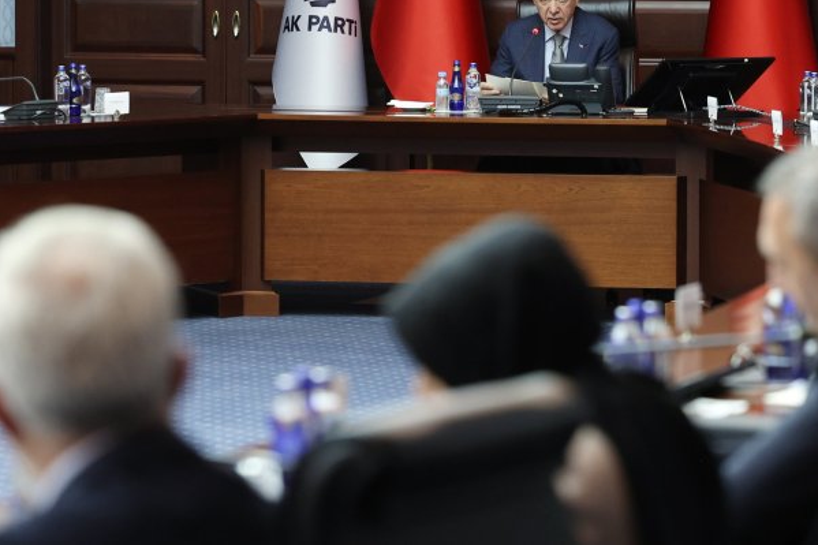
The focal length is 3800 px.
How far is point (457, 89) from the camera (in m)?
13.930
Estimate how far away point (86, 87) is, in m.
13.992
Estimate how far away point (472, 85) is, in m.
14.055
